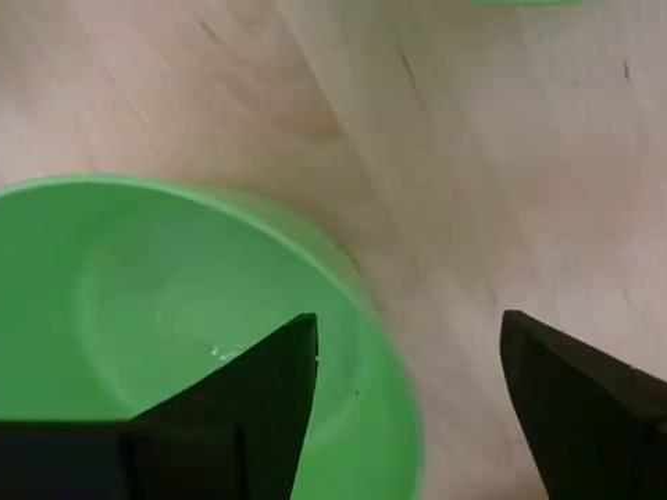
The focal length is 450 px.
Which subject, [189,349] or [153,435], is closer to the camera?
[153,435]

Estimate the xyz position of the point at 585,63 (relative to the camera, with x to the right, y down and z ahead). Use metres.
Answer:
(0.059, -0.044, 0.101)

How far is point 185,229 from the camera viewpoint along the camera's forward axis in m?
0.129

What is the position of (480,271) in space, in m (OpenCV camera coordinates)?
(0.041, 0.006, 0.122)

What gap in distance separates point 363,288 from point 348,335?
18mm

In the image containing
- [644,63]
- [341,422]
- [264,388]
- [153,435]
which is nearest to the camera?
[153,435]

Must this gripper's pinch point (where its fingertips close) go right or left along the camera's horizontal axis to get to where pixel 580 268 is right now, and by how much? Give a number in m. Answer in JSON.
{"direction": "right", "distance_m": 0.049}

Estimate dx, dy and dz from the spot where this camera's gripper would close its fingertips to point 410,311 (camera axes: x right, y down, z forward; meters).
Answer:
(0.005, -0.001, 0.021)

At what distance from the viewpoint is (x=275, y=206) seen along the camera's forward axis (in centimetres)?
12.2

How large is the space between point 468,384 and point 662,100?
0.091 metres

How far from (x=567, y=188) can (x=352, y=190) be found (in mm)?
55

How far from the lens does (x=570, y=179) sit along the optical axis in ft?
0.362

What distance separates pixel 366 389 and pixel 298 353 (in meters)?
0.061

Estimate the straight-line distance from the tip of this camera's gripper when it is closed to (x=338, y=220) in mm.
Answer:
35

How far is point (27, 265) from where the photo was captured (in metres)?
0.122

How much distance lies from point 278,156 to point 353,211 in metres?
0.025

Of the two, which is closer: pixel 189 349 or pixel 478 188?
pixel 478 188

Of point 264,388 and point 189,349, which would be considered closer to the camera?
point 264,388

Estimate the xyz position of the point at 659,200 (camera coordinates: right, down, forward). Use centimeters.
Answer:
(8.3, -1.3, 10.8)

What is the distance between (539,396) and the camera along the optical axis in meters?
0.082

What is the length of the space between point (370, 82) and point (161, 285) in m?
0.084

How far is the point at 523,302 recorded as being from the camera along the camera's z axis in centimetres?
12.3

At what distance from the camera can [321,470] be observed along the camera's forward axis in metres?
0.145

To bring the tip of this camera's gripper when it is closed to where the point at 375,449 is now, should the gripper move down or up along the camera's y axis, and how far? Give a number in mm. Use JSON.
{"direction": "down", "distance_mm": 43}

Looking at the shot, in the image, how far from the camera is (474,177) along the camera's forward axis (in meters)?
0.114

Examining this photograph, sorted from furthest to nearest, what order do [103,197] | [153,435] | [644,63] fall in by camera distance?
[103,197] > [644,63] > [153,435]

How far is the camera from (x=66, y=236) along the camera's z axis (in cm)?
12.5
